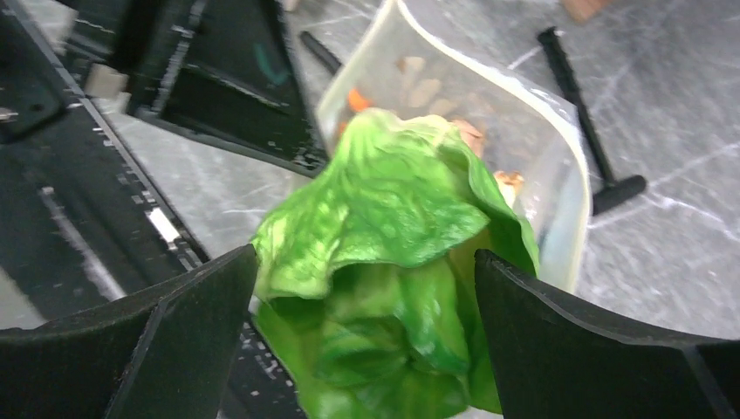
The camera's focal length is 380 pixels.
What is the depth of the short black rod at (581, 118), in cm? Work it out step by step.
True size ≈ 17.9 cm
Endpoints: (545, 30), (609, 185)
Size in pixels = √((609 − 545)² + (185 − 30)²) = 168 px
Depth = focal length × true size / size in pixels = 380 × 17.9 / 168 = 40.5 cm
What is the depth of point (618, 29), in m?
0.429
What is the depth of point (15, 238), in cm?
29.3
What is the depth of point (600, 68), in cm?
42.2
